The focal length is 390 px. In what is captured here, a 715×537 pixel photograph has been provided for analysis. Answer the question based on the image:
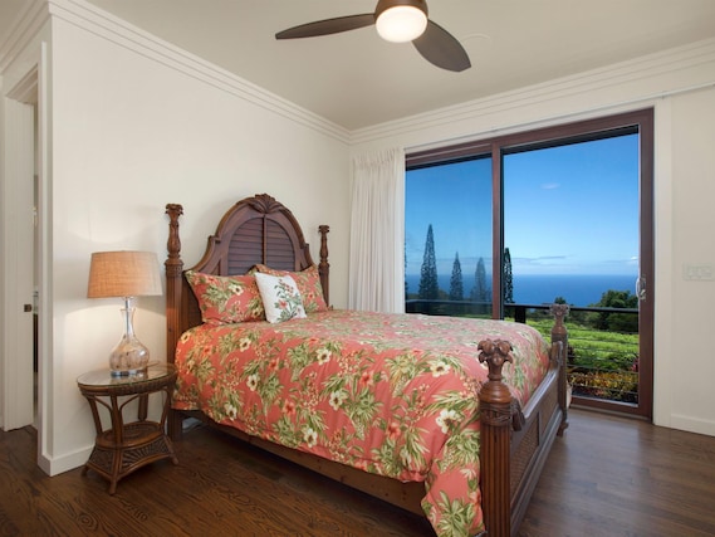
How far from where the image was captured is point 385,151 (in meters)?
4.19

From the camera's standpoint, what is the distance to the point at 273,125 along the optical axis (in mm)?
3657

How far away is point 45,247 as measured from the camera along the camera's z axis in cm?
229

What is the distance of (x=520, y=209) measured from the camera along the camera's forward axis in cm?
458

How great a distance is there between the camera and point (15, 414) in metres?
2.80

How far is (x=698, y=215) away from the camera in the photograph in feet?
8.85

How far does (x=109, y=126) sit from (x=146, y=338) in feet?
4.62

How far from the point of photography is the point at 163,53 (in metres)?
2.80

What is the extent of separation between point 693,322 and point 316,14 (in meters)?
3.35

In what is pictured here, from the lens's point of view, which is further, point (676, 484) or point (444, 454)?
point (676, 484)

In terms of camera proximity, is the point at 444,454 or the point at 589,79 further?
the point at 589,79

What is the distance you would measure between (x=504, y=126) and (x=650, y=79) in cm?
109

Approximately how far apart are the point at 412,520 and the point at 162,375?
5.04 ft

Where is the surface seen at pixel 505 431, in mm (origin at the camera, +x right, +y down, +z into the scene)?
(530, 583, 1360)

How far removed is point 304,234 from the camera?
13.2 ft

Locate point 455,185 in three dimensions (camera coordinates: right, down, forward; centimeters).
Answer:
(124, -104, 483)

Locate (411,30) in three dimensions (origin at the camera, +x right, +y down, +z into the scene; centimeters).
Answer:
(24, -103, 167)

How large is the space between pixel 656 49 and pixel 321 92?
2636 millimetres

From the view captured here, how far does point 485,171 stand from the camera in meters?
4.30

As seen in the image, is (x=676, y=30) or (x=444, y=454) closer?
(x=444, y=454)

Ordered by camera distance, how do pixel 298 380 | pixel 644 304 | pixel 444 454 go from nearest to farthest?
pixel 444 454, pixel 298 380, pixel 644 304

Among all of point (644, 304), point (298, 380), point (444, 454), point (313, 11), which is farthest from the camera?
point (644, 304)

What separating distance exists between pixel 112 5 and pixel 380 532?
3.25m
